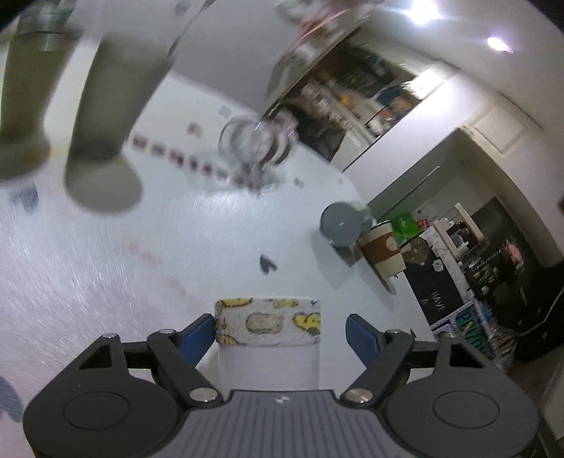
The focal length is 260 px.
Q: Let me know the depth of the point @ (339, 226). Write numbers in words.
A: Forty-two centimetres
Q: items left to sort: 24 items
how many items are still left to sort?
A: there are 24 items left to sort.
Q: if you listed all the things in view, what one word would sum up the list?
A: clutter
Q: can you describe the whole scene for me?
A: the view is tilted, looking across a pale table with a black gripper at the bottom around a white cylinder with a patterned band. dark tapered containers stand at the upper left, and a few small items sit further along the table. the background is blurry, with cluttered shelves and bright ceiling lights.
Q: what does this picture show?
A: a black gripper is around a white cylinder with a yellow and brown patterned band, over a pale tabletop.
